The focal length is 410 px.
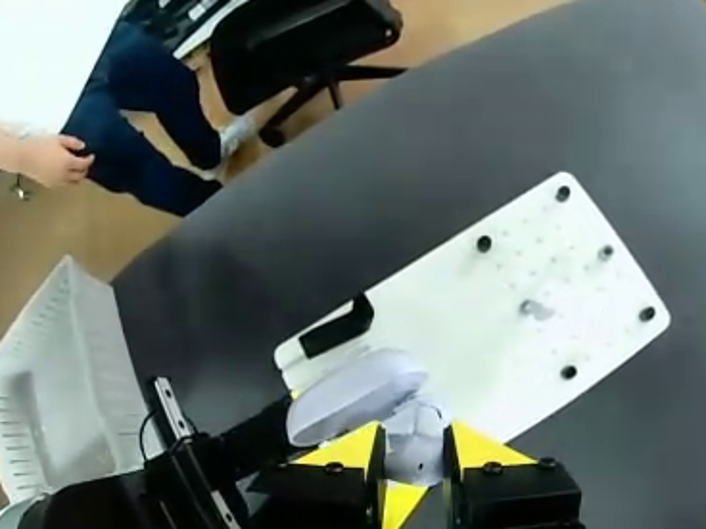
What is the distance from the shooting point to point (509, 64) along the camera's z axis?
358mm

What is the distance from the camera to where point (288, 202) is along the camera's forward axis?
15.34 inches

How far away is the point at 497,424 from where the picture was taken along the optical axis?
27.3cm

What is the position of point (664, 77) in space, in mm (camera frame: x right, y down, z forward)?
(315, -208, 301)

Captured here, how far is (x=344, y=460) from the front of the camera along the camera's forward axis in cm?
9.0

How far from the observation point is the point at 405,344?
311 mm

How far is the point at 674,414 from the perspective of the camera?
0.757ft

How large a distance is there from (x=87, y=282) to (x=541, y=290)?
46.7 cm

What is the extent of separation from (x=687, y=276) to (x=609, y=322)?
0.090m

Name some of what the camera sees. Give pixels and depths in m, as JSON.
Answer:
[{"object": "small pale earbud", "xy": [409, 441], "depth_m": 0.108}, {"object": "case", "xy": [352, 395], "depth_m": 0.114}]

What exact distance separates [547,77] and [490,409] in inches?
12.53

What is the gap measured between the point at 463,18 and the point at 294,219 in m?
1.398

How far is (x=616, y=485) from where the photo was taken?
232 millimetres

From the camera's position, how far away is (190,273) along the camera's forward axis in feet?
1.337

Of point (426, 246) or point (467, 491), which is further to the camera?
point (426, 246)

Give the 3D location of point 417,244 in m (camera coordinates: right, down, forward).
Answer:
(0.053, -0.017, 0.337)

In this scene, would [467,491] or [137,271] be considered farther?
[137,271]

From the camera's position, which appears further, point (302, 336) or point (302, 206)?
point (302, 206)
